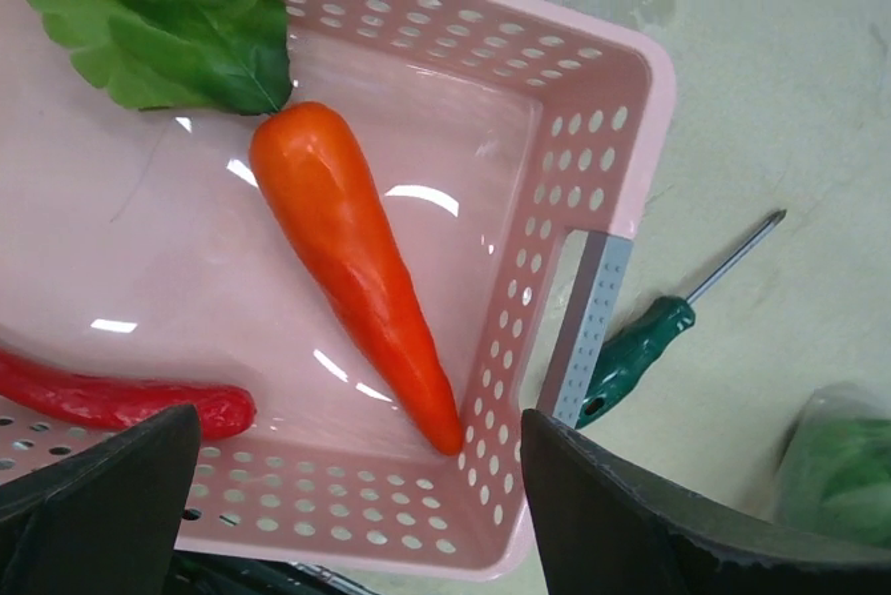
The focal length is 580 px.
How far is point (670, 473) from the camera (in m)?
0.333
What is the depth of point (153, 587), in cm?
11.7
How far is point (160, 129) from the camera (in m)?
0.248
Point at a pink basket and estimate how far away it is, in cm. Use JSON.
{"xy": [75, 205], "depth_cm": 25.1}
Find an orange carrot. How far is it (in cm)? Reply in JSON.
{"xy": [306, 156], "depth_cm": 21.7}
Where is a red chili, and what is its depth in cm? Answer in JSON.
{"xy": [87, 399], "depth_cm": 24.8}
